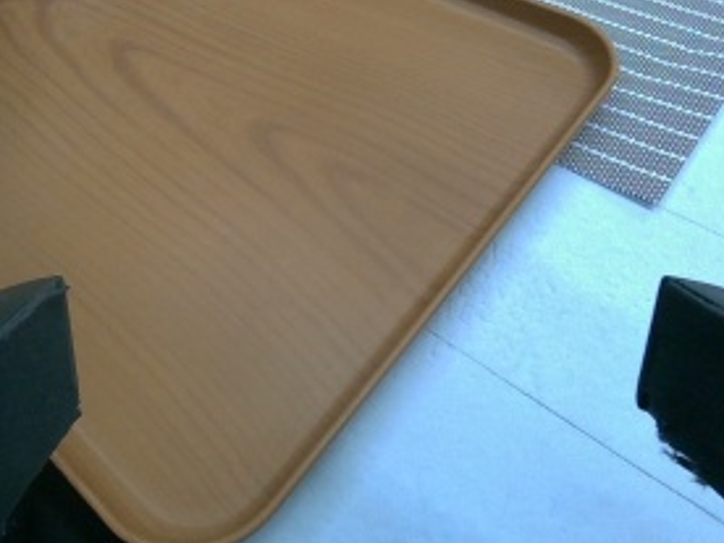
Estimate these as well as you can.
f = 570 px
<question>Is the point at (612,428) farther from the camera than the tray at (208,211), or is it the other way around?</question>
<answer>It's the tray at (208,211).</answer>
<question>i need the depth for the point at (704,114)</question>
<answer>Close to 24 cm.</answer>
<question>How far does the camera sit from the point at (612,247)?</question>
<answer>I'd estimate 21 cm.</answer>
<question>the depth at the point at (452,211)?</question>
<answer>I'd say 22 cm.</answer>
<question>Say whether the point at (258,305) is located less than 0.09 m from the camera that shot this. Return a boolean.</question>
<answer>false</answer>
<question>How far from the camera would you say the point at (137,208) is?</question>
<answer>It's 22 cm away.</answer>
